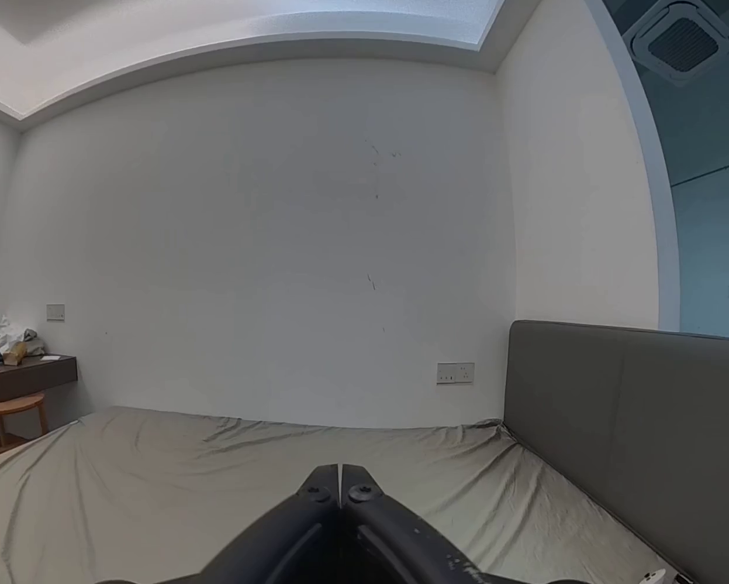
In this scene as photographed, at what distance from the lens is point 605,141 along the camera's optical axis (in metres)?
0.806

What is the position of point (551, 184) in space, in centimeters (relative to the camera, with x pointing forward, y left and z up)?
(115.5, -74.2, 43.8)

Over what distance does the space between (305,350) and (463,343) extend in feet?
2.301

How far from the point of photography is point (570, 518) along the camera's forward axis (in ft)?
2.059

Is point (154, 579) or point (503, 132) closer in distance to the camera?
point (154, 579)

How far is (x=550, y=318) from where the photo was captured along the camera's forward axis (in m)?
1.165

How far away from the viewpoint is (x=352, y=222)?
1.448 m

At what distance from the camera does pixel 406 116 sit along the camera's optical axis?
148.7 centimetres

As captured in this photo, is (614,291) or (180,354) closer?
(614,291)

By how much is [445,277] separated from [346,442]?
2.686 ft

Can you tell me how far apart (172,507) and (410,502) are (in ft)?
2.149

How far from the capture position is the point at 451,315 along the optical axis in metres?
1.440

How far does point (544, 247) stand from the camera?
4.013 ft

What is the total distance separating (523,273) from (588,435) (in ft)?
2.637

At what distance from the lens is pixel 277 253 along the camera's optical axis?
1427 millimetres

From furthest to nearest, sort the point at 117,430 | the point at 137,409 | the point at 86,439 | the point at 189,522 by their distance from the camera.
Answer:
1. the point at 137,409
2. the point at 117,430
3. the point at 86,439
4. the point at 189,522

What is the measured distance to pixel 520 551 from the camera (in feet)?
1.768

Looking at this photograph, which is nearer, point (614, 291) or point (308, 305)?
point (614, 291)

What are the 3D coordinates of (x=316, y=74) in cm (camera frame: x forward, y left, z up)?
(148.5, 23.0, 113.5)

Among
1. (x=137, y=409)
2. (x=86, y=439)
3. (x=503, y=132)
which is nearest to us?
(x=86, y=439)

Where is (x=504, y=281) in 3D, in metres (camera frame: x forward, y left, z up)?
(1.458, -0.647, 0.059)

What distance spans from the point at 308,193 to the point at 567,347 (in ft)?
3.962

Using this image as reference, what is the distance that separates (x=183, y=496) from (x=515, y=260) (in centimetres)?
159.9
